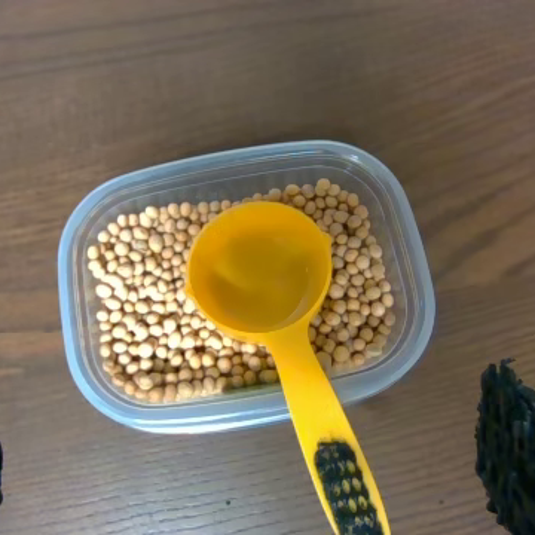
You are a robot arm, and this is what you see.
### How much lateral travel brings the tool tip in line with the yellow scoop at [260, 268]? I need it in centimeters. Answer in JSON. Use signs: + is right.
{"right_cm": 1.9}

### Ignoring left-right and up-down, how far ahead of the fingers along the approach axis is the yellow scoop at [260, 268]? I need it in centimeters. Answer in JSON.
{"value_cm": 14.2}

